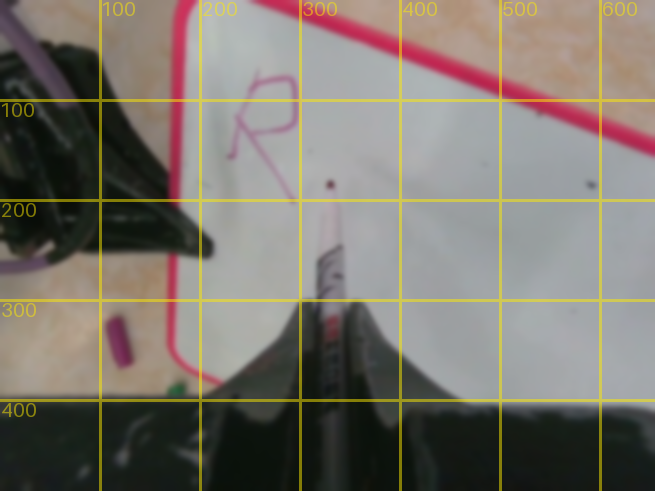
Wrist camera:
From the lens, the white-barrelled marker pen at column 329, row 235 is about 16.0 cm away.
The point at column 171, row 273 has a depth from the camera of 28.8 cm.
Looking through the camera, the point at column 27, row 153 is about 21.6 cm away.
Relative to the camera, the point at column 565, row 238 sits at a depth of 19.1 cm.
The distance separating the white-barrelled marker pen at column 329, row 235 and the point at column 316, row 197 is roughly 6.4 cm.
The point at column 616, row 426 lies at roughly 3.2 cm from the camera.
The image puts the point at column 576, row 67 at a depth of 39.9 cm.
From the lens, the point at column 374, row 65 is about 17.6 cm away.
